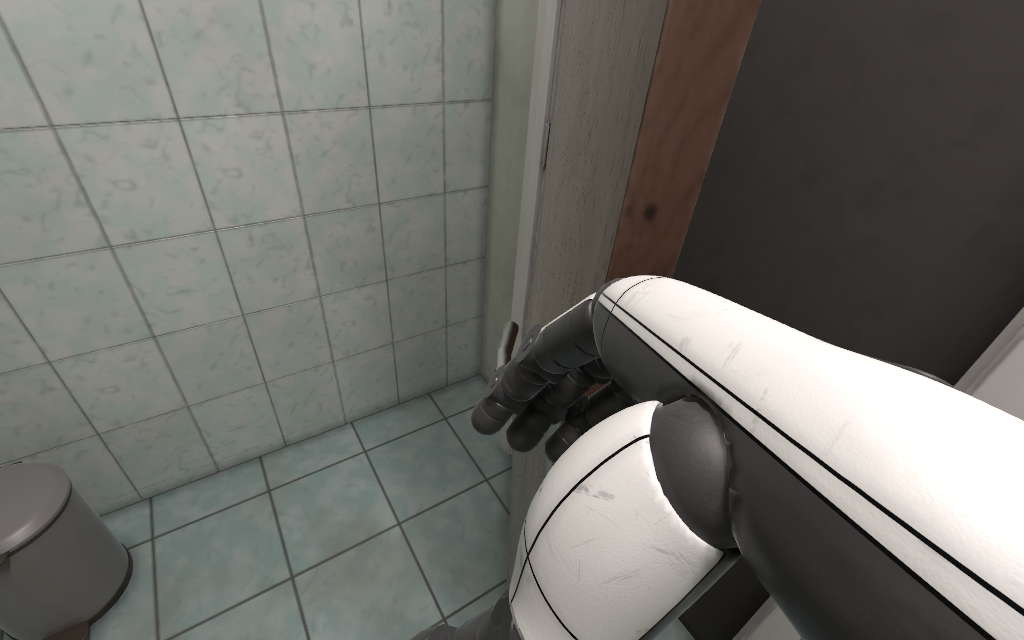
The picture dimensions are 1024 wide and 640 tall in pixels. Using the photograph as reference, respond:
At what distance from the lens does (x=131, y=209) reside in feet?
3.305

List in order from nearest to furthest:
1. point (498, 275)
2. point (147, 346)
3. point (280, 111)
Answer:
point (280, 111) < point (147, 346) < point (498, 275)

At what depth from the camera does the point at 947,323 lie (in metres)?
0.595

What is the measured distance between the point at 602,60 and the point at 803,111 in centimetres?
46.1

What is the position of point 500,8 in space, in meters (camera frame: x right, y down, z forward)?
(-0.029, -0.779, 1.180)

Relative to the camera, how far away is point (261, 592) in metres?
1.224

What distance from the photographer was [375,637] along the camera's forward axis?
1162mm

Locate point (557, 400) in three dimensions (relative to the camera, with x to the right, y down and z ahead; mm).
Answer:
(25, 44, 259)

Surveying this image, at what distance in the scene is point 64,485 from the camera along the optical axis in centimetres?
103.8

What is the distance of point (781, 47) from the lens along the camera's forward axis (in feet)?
2.192

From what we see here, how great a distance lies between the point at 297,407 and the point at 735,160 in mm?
1412

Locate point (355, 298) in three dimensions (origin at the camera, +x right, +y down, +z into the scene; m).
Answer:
(-0.473, -0.065, 1.428)

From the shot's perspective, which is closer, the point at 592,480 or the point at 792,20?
the point at 592,480

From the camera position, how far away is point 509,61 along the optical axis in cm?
120.8

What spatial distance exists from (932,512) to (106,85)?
49.13 inches

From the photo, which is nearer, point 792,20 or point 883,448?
point 883,448

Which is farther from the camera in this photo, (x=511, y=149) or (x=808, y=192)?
(x=511, y=149)

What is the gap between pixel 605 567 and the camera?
9.8cm

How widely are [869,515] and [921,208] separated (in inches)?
28.02

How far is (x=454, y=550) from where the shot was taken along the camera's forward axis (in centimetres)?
134.9

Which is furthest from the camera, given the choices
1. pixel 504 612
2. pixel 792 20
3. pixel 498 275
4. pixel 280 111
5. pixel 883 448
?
pixel 498 275

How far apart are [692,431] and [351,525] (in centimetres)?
150.3

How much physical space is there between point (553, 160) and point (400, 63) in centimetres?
58.8
